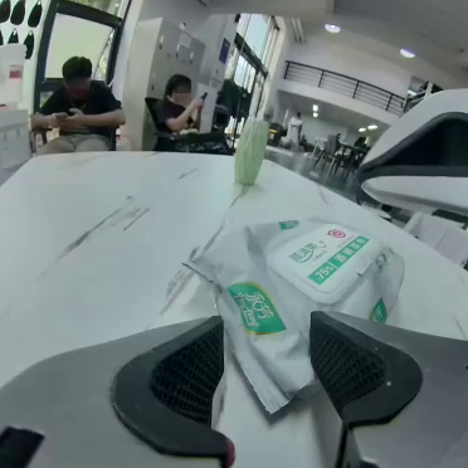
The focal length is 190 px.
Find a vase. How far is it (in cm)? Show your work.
Position in the image: (252, 152)
Endpoints: (235, 149), (265, 156)
Apparent span = √((265 − 235)² + (156 − 149)²) = 31 px
Real span ≈ 5.7 cm
Distance = focal length × real span ÷ apparent span = 190 × 5.7 ÷ 31 = 34.9 cm
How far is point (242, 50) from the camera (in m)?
3.728
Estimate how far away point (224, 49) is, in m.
2.937
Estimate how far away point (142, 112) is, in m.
1.696
